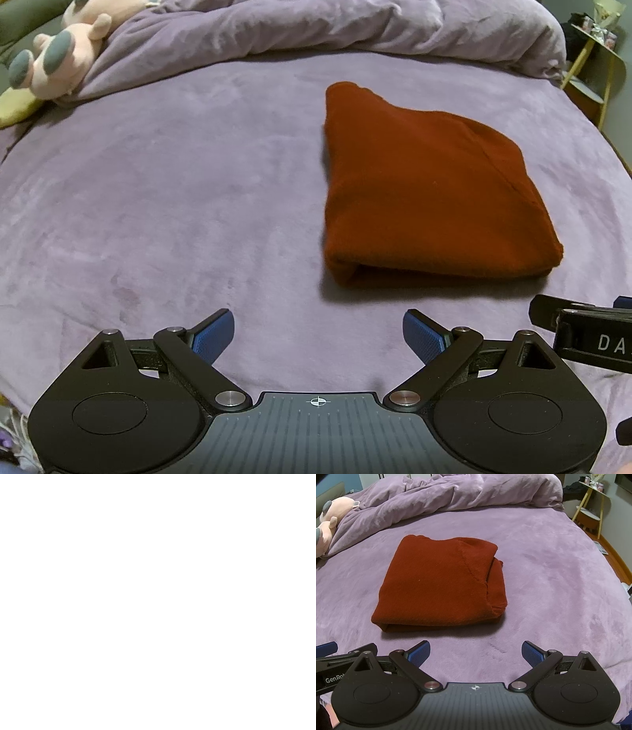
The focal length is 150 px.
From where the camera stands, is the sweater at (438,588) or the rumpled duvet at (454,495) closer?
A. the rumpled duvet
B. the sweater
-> B
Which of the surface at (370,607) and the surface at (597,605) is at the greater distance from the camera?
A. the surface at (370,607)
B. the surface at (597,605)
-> A
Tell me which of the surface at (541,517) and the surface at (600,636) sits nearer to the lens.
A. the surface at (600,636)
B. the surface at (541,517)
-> A
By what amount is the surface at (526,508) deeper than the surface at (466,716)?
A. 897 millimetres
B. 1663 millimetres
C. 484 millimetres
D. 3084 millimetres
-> C
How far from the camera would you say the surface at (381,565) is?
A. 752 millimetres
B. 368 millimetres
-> B
